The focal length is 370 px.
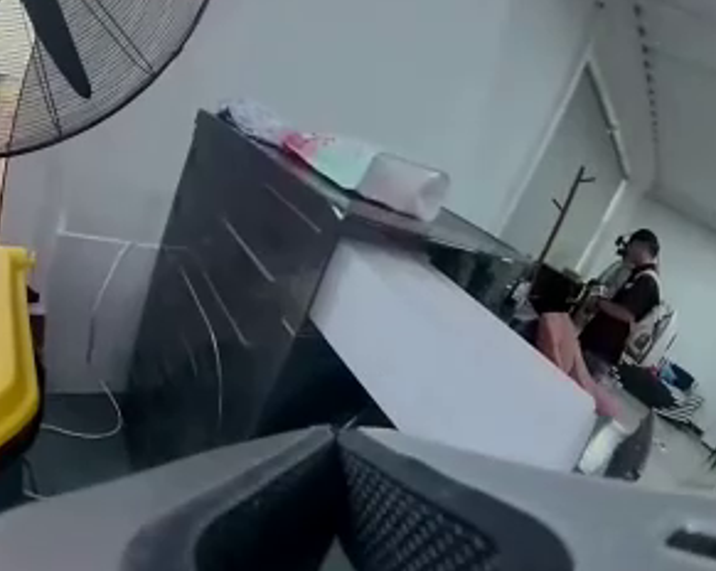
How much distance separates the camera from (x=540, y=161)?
7.408ft

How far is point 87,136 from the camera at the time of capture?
2.308 feet

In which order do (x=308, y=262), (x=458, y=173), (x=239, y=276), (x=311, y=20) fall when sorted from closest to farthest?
(x=308, y=262) < (x=239, y=276) < (x=311, y=20) < (x=458, y=173)

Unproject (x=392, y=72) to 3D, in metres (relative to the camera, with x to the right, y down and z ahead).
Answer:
(0.126, -0.729, 1.154)

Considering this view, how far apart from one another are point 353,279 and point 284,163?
18.3 centimetres

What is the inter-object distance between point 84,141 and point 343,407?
825mm

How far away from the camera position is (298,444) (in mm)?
100

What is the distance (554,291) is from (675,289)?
11.662 feet

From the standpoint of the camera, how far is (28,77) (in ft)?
1.36

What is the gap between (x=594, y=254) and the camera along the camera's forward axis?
4.95 meters

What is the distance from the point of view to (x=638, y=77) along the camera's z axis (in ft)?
8.27

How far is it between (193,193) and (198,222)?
2.69 inches

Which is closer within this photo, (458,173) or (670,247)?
(458,173)

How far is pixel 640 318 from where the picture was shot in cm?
224.4

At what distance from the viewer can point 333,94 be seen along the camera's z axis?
1.07 metres

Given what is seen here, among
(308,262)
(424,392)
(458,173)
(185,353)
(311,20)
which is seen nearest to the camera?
(424,392)

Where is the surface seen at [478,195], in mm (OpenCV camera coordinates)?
(661, -482, 1944)

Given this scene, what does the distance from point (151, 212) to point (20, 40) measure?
0.56 m

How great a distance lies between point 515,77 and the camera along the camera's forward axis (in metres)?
1.61

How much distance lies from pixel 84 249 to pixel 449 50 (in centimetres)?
138.1

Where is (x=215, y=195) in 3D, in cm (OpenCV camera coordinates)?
(-22.4, -14.0, 54.5)

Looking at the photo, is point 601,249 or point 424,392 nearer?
point 424,392

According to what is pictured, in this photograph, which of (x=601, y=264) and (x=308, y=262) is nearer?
(x=308, y=262)
